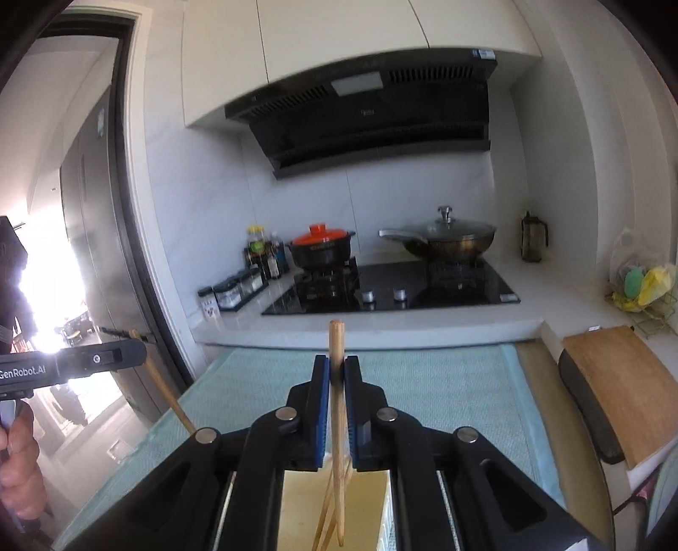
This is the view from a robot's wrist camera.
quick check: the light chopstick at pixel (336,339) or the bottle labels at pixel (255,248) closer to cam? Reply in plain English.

The light chopstick is nearer the lens.

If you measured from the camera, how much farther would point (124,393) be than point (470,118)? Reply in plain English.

Around 69.7 cm, I think.

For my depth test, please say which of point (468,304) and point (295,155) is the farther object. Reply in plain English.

That would be point (295,155).

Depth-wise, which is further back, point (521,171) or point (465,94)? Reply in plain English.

Point (521,171), I'd say.

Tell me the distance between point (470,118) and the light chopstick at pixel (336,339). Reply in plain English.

Around 95.2 cm.

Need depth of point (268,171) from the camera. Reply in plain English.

Approximately 107.6 cm.

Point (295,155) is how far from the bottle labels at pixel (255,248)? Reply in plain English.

Around 42.5 cm, point to point.

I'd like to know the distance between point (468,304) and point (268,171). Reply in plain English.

Around 99.4 cm.

